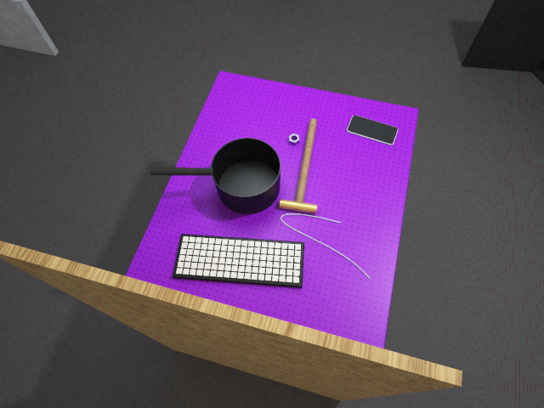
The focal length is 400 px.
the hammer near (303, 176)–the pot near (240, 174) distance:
0.7 ft
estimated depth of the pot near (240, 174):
4.1 ft
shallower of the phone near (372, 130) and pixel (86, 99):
the phone near (372, 130)
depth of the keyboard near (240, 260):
3.6 ft
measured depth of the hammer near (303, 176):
4.0 ft
